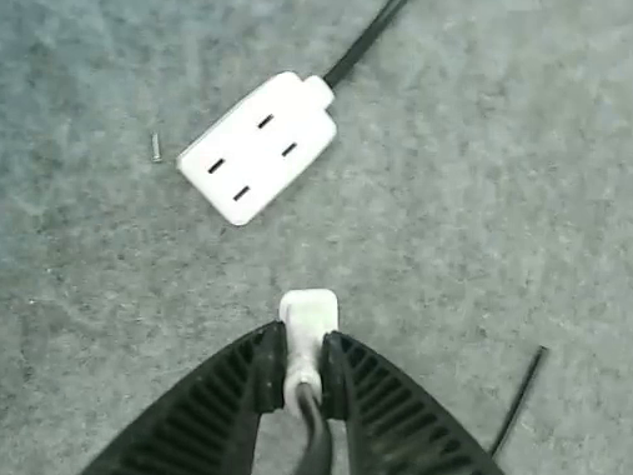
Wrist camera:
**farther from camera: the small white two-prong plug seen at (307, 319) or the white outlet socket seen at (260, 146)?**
The white outlet socket

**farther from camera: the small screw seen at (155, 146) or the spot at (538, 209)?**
The spot at (538, 209)

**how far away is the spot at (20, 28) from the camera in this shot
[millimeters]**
184 millimeters

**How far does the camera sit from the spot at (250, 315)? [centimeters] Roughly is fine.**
22 centimeters

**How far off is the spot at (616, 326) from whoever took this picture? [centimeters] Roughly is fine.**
27 centimeters

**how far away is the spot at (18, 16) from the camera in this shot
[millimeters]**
183 millimeters

